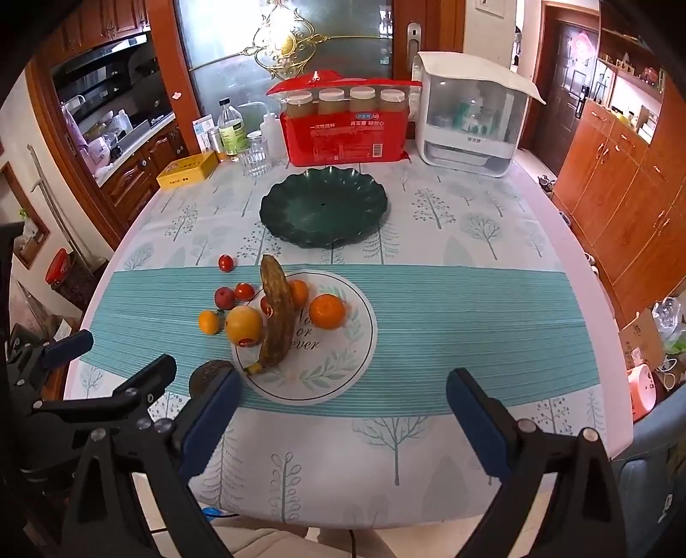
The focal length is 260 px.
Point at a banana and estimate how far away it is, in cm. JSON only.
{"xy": [275, 347], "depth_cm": 30.9}
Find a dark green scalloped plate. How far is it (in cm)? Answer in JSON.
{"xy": [329, 206], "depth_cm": 48.6}
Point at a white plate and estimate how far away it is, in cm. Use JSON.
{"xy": [325, 363], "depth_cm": 32.7}
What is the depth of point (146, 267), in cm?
44.2
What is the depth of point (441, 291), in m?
0.377
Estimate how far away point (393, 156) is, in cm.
57.4
